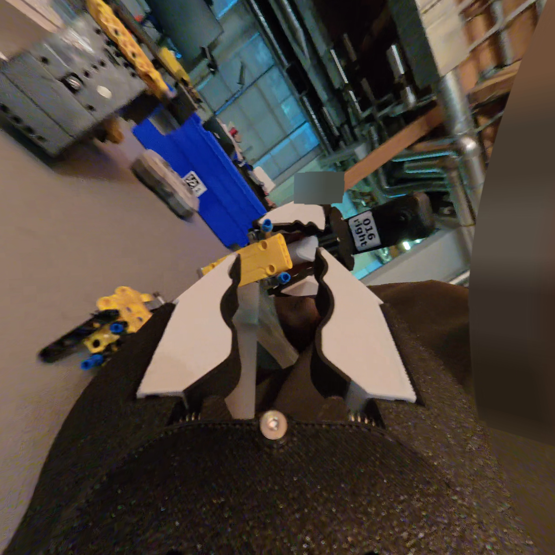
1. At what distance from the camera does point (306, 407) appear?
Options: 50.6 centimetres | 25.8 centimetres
25.8 centimetres
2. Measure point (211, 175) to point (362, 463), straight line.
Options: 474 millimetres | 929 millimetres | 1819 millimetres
474 millimetres
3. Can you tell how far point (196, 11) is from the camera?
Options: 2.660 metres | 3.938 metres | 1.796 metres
3.938 metres
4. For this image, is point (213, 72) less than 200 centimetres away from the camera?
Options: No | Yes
No
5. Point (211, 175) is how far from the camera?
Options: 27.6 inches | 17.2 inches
17.2 inches
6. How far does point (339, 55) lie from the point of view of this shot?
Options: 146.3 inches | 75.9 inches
146.3 inches
